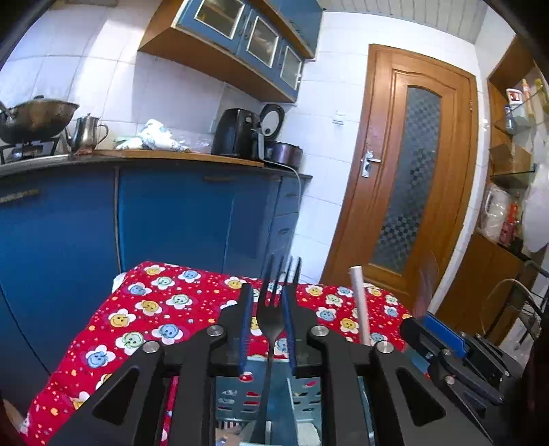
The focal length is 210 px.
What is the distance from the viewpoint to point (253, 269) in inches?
46.85

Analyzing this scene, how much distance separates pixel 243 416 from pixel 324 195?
1.406 meters

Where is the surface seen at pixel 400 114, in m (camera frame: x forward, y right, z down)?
(1.013, 0.844, -0.775)

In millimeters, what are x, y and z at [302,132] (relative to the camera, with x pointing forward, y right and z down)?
(1390, 232, -733)

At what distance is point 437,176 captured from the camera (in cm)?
99.6

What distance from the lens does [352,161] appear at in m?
1.252

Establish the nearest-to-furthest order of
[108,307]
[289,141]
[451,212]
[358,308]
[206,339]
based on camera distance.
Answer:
[206,339] < [358,308] < [108,307] < [451,212] < [289,141]

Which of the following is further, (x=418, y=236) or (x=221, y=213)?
(x=418, y=236)

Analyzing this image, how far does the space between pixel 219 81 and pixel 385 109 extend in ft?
3.533

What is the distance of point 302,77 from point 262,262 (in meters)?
1.393

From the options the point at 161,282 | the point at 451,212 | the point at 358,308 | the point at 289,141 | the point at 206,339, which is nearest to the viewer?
the point at 206,339

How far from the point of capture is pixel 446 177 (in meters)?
0.961

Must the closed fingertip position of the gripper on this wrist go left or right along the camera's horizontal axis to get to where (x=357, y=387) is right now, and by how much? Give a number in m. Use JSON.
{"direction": "right", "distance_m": 0.027}

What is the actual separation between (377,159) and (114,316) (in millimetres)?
1432

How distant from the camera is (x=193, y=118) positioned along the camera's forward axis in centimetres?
102.5

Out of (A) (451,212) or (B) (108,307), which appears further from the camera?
(A) (451,212)

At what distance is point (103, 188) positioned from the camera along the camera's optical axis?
0.371 m

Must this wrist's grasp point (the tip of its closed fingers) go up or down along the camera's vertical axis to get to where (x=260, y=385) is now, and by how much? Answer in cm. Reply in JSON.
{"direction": "down", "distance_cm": 7.7}

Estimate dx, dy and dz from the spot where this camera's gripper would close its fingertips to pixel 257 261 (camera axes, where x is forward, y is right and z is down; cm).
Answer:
(106.4, -7.1, 11.9)

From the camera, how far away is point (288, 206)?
1.303 metres

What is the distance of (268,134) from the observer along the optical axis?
1.374 metres

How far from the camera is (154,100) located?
77.4cm

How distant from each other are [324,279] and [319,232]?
1.145 feet

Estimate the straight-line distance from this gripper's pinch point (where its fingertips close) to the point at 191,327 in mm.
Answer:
189

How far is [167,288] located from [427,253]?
145.8 centimetres

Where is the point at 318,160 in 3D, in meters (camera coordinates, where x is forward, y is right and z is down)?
(1.381, 0.335, -0.518)

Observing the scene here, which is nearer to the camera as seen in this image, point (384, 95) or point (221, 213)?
point (221, 213)
